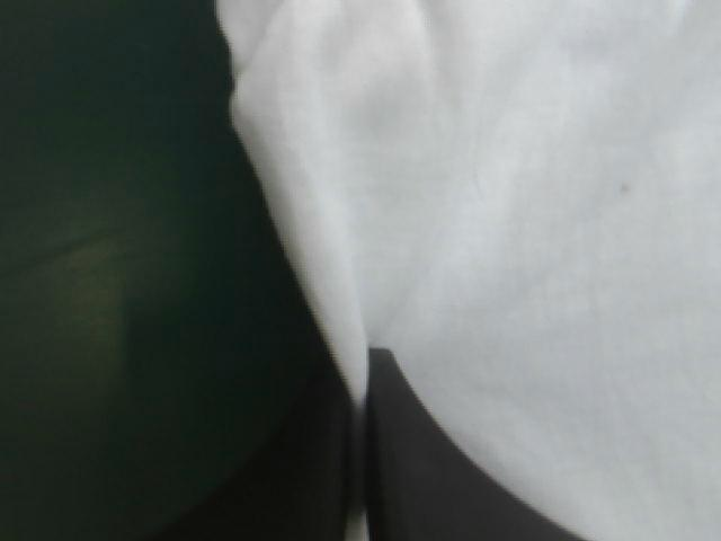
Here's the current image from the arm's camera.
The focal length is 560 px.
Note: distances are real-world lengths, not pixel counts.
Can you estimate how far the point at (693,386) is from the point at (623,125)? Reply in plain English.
The real-world distance between the point at (623,125) and the point at (693,386) is approximately 65 mm.

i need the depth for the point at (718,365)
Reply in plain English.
The point at (718,365) appears at a camera distance of 135 mm.

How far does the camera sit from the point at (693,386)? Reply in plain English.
The range from the camera to the point at (693,386) is 135 mm.

